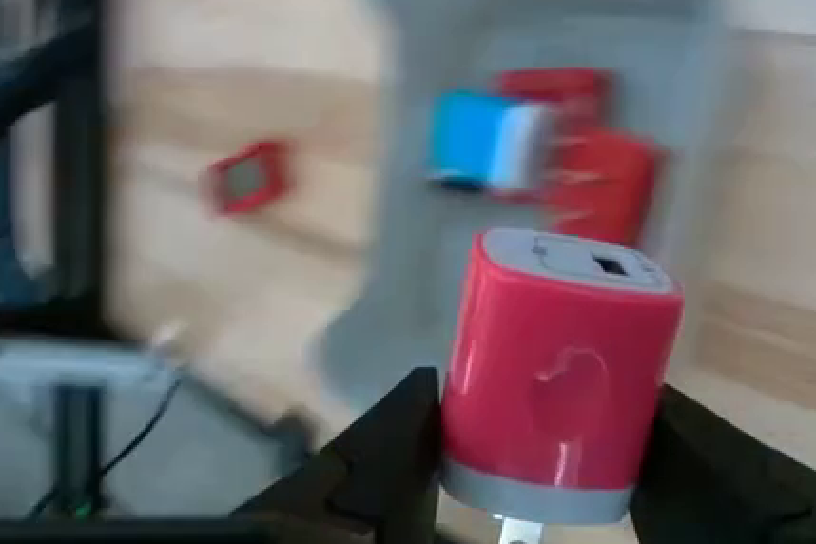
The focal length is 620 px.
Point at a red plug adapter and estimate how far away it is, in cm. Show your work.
Location: (571, 312)
Edge pixels: (446, 386), (649, 427)
Apparent size = √((649 − 446)² + (427 − 386)²) = 207 px
Actual size ≈ 2.8 cm
Distance from the camera = focal length × actual size ÷ apparent size = 620 × 2.8 ÷ 207 = 8.4 cm
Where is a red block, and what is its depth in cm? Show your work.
Location: (600, 185)
Edge pixels: (551, 171), (648, 198)
Apparent size = √((648 − 551)² + (198 − 171)²) = 101 px
Actual size ≈ 3.6 cm
Distance from the camera = focal length × actual size ÷ apparent size = 620 × 3.6 ÷ 101 = 22.1 cm
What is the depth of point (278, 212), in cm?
39.6
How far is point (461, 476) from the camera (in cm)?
8.5
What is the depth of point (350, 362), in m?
0.28
